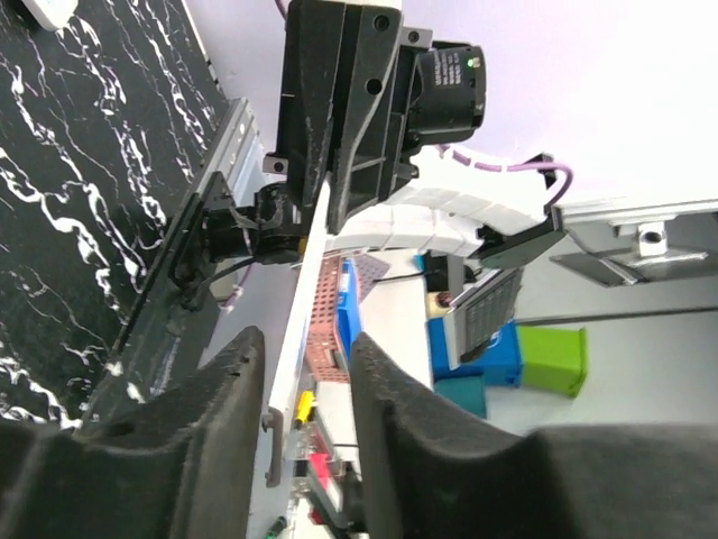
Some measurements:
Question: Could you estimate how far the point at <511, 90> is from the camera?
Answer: 745 millimetres

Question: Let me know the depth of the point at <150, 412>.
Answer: 84 millimetres

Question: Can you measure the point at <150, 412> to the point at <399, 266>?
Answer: 3205 millimetres

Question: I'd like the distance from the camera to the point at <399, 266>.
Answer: 3275 millimetres

